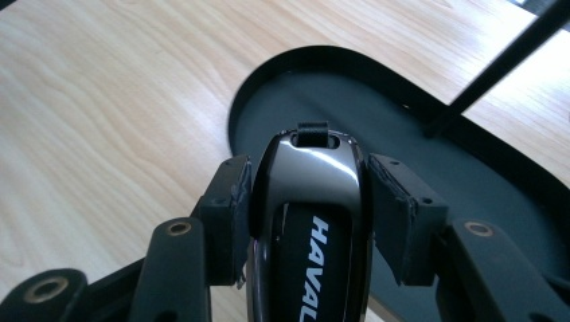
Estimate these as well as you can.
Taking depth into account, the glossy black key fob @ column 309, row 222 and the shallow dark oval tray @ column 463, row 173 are 215 millimeters apart.
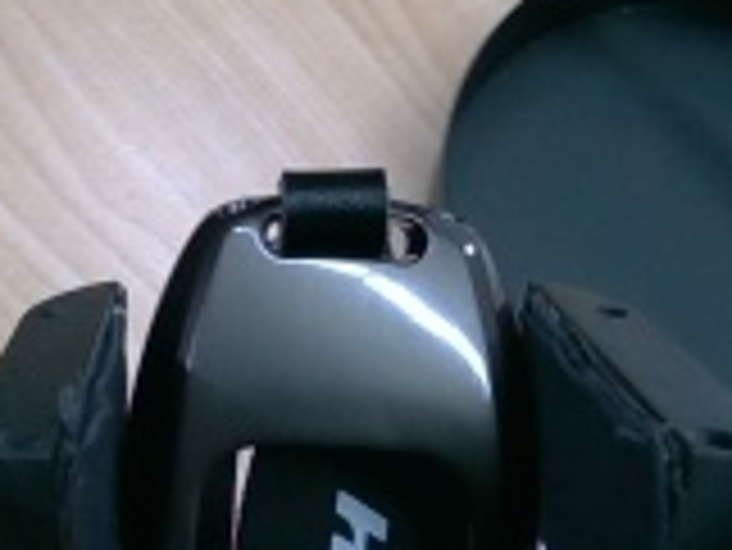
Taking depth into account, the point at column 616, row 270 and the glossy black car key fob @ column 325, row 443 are 195 millimeters apart.
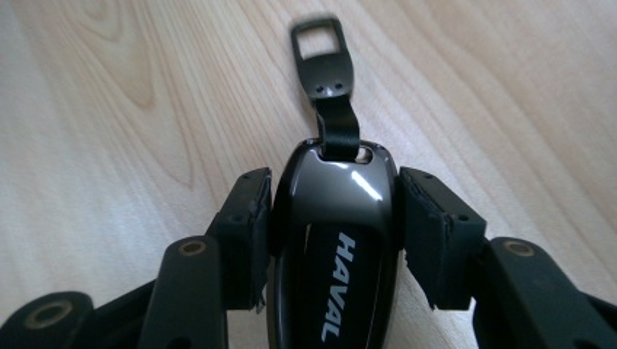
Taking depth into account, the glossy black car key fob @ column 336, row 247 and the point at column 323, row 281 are 10 millimeters apart.
